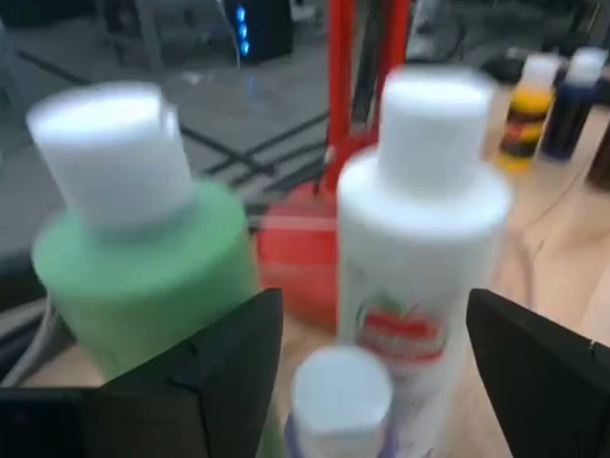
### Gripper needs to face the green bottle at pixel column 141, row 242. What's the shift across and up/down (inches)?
2.2in to the left and 0.9in up.

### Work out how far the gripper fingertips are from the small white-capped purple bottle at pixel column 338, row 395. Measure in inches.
~1.0in.

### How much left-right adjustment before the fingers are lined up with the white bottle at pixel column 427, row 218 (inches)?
0.4in to the right.

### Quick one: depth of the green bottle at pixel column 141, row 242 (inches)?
~3.6in.

